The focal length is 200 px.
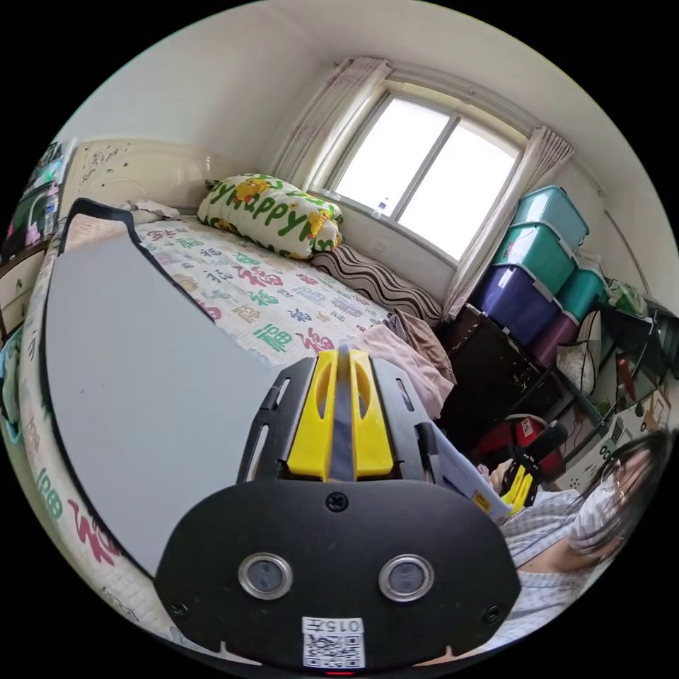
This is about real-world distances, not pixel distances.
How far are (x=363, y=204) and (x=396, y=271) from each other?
0.774 metres

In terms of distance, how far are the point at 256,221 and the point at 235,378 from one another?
1206mm

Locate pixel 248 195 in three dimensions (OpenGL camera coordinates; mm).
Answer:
(-638, 1034, -1043)

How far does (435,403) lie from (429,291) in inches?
47.06

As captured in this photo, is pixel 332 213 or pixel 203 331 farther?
pixel 332 213

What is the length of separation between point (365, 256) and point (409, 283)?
0.411 meters

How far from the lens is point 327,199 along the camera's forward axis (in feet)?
4.913

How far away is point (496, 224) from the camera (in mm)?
1023

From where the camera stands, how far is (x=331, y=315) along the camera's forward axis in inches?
33.37

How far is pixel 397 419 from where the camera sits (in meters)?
0.077

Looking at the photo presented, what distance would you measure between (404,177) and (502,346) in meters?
1.682

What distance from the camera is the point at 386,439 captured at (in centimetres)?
7.0

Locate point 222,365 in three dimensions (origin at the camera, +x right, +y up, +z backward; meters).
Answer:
(-0.247, -0.040, -0.368)

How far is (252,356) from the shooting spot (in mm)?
449

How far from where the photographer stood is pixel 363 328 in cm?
89.3

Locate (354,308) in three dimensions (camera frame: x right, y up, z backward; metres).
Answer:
(0.071, 0.198, -1.043)

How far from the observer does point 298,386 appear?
0.091m

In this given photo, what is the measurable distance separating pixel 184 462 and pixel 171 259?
84.6cm

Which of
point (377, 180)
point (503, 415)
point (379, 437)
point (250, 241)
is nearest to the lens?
point (379, 437)

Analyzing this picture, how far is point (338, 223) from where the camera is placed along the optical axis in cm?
145.3

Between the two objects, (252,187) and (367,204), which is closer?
(252,187)

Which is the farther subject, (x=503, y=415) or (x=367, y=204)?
(x=367, y=204)

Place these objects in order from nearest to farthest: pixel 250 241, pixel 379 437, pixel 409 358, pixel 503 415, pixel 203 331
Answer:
pixel 379 437
pixel 203 331
pixel 409 358
pixel 503 415
pixel 250 241
